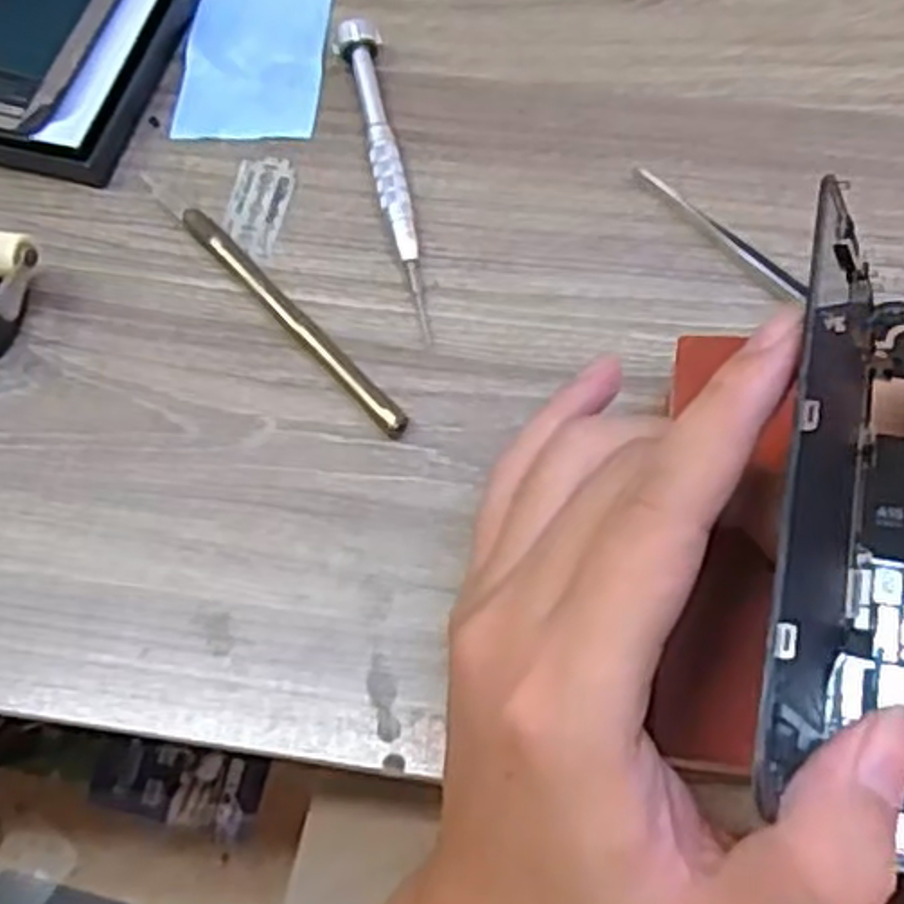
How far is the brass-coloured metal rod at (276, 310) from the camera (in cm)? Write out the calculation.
Edge pixels: (142, 172), (402, 438)
Physical size parallel to the image plane ≈ 12.5 cm
Size in pixels = √((402 − 142)² + (438 − 172)²) = 372 px
Focal length ≈ 1090 px
Distance = focal length × physical size / size in pixels = 1090 × 12.5 / 372 = 36.6 cm
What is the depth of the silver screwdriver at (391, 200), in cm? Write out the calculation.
Edge pixels: (357, 18), (425, 341)
Physical size parallel to the image plane ≈ 11.6 cm
Size in pixels = √((425 − 357)² + (341 − 18)²) = 330 px
Distance = focal length × physical size / size in pixels = 1090 × 11.6 / 330 = 38.3 cm
